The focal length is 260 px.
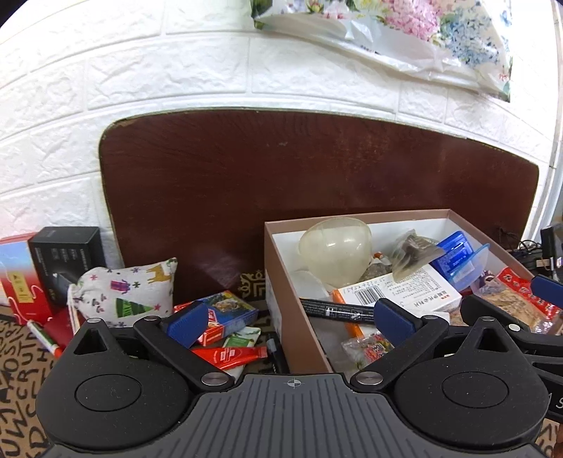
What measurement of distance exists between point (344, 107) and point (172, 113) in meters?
0.20

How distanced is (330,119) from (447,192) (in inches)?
9.04

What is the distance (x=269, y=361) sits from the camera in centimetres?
26.6

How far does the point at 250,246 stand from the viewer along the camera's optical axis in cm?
32.2

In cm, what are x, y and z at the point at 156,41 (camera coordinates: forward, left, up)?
(19.3, 14.3, 20.9)

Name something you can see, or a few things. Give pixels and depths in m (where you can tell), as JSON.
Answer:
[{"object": "pale egg-shaped shell", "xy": [334, 248], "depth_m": 0.259}, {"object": "printed cloth pouch", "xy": [123, 292], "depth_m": 0.239}, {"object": "black box", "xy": [67, 254], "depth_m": 0.229}, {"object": "black marker", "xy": [338, 312], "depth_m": 0.209}, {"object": "pen", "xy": [44, 338]}, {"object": "red sachet", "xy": [229, 354], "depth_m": 0.245}]

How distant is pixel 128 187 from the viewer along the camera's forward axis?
24.8 centimetres

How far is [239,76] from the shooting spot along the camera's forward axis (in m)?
0.24

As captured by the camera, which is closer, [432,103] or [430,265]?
[430,265]

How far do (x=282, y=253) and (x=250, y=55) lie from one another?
0.740 ft

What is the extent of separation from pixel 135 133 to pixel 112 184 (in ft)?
0.21

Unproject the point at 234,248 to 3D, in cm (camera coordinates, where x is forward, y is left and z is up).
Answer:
(31.9, 6.9, -1.2)

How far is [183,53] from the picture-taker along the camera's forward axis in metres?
0.21

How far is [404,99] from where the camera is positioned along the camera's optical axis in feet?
0.99

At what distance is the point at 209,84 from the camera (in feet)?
0.77

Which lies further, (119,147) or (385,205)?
(385,205)

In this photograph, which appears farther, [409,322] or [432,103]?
[432,103]

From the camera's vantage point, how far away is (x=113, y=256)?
293 millimetres
